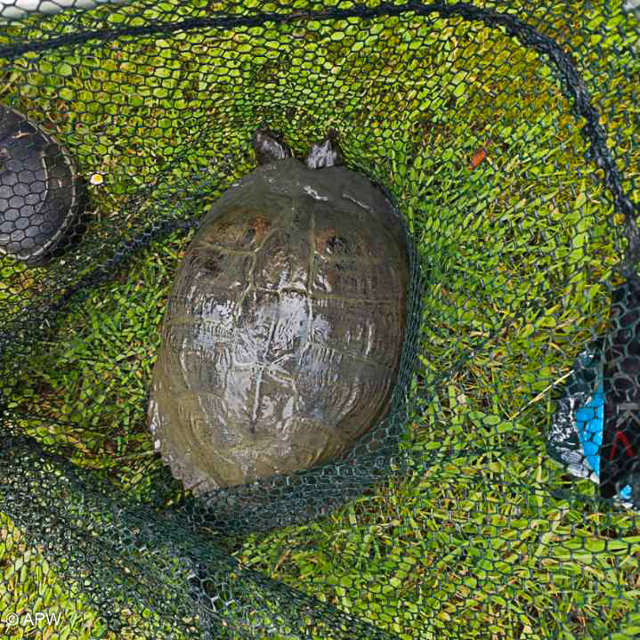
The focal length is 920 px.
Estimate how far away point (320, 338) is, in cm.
77.2
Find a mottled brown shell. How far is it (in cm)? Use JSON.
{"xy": [279, 326], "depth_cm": 76.4}
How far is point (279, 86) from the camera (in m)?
0.856
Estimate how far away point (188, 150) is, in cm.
89.1
